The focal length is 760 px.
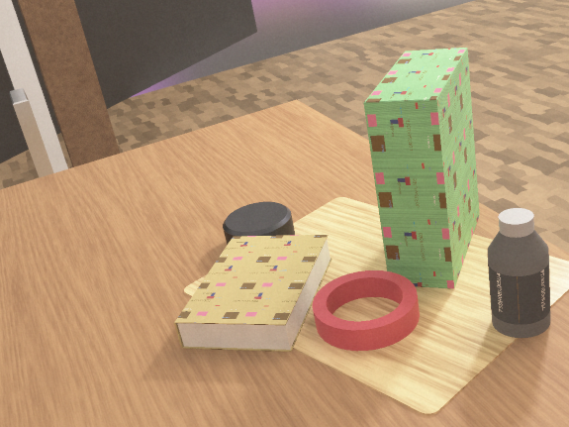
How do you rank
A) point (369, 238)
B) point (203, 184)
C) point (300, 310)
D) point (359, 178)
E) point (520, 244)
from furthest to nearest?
1. point (203, 184)
2. point (359, 178)
3. point (369, 238)
4. point (300, 310)
5. point (520, 244)

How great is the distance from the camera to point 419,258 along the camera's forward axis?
769 mm

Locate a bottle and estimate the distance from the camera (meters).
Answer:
(519,276), 0.653 meters

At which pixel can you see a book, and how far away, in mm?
(255, 294), 771 mm

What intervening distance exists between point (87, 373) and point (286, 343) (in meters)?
0.204

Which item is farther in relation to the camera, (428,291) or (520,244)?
(428,291)

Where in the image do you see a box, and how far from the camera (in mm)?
[425,164], 716 mm

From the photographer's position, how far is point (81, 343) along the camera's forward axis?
813mm

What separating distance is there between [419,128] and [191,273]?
1.132 feet

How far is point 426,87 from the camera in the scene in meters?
0.714

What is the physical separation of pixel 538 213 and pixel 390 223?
2.183 metres

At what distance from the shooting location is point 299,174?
110.7 cm

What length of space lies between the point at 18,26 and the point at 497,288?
90.34 inches

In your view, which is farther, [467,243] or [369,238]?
[369,238]

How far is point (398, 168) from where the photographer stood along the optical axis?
72.9cm

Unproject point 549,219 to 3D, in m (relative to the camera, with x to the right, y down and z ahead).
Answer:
(0.965, 0.022, 2.726)

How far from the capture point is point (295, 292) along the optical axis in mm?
760

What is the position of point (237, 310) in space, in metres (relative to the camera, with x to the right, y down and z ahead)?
(-0.047, 0.096, 0.751)

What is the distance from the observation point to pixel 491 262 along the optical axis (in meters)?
0.668

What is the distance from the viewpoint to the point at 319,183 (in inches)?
42.00
